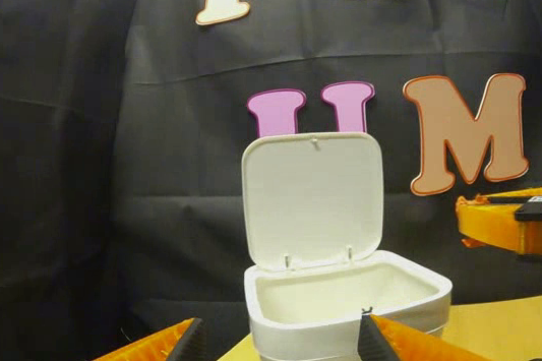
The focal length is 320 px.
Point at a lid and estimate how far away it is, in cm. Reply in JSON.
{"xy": [313, 172], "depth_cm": 40.6}
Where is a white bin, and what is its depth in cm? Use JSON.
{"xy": [322, 277], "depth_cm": 41.6}
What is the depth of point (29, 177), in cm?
51.0
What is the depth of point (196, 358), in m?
0.120
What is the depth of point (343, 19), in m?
0.733
